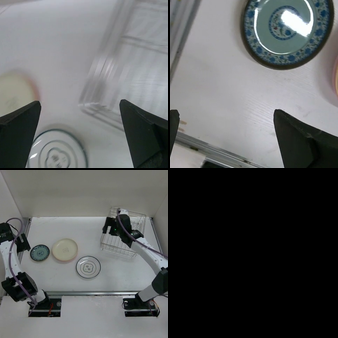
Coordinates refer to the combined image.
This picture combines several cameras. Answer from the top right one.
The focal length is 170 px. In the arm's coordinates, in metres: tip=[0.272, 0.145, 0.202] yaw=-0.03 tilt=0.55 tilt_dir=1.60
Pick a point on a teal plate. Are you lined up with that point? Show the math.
Teal plate: pixel (287, 26)
Where the gripper would land: (232, 68)
Offset right in the picture ~ 0.094 m
Offset up in the picture ~ 0.075 m
Picture right, in the arm's axes = (cos(yaw), sin(yaw)) = (cos(-0.03), sin(-0.03)) = (1.000, -0.030)
Picture up, in the arm's axes = (-sin(yaw), cos(yaw)) = (0.030, 1.000)
Move = offset right * picture right + offset up * picture up = 0.094 * (1.000, -0.030) + 0.075 * (0.030, 1.000) = (0.096, 0.072) m
New position = tip + move = (0.272, 0.145) + (0.096, 0.072) = (0.368, 0.217) m
Length of the move = sqrt(0.096**2 + 0.072**2) = 0.120 m
Lined up (within 0.02 m)? 0.120 >= 0.02, so no
